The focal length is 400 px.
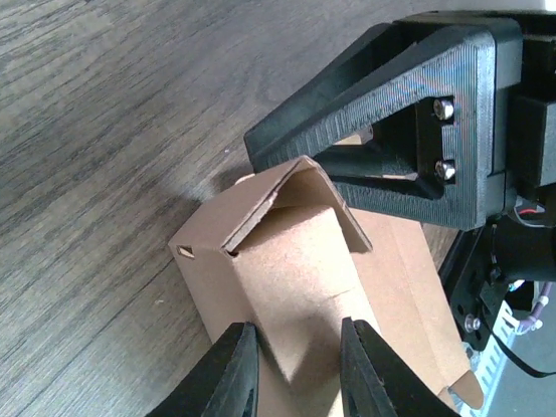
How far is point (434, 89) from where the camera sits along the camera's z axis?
4.47 inches

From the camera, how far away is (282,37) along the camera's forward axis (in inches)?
10.30

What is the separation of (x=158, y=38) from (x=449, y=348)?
281 millimetres

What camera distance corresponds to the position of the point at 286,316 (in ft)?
0.295

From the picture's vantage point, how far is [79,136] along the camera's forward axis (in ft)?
0.621

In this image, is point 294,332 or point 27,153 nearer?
point 294,332

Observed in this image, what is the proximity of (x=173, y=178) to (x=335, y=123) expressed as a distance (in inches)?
4.56

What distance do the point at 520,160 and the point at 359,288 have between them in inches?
2.66

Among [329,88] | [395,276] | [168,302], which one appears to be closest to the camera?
[329,88]

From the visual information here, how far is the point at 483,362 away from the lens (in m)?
0.355

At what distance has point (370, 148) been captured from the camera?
0.176 m

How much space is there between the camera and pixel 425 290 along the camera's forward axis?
28.2 centimetres

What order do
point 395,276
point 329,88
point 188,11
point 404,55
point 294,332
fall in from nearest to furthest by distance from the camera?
point 294,332 → point 404,55 → point 329,88 → point 188,11 → point 395,276

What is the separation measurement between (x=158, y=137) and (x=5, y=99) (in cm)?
6.7

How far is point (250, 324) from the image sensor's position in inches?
3.60

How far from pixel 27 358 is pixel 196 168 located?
4.56 inches

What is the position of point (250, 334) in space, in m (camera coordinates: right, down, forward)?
(-0.006, 0.027, 0.087)

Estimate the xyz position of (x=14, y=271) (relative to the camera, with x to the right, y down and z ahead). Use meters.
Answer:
(-0.111, 0.027, 0.171)

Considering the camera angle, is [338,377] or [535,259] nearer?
[338,377]

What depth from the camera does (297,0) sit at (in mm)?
272

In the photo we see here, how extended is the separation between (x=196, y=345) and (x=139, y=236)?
0.065m

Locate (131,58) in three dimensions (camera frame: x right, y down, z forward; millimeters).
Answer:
(-76, -78, 205)
